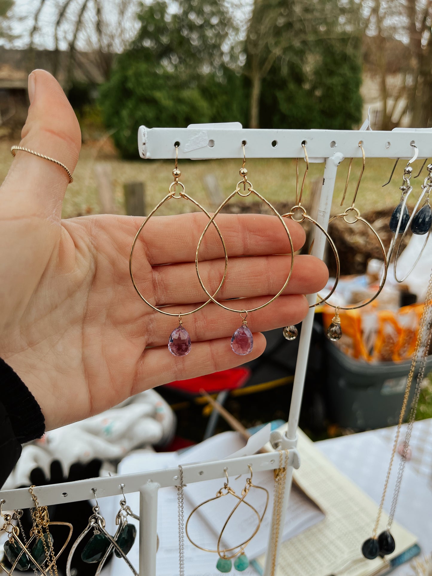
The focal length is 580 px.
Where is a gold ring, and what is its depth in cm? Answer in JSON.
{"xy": [44, 157], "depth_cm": 18.2}
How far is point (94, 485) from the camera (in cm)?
19.6
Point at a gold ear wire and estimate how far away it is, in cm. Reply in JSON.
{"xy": [358, 180], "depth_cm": 20.2}
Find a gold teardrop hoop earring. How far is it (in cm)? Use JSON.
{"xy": [243, 331], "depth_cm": 21.3}
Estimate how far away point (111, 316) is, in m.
0.222
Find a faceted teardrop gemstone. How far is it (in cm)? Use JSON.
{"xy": [41, 550], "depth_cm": 21.1}
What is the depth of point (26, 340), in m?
0.205
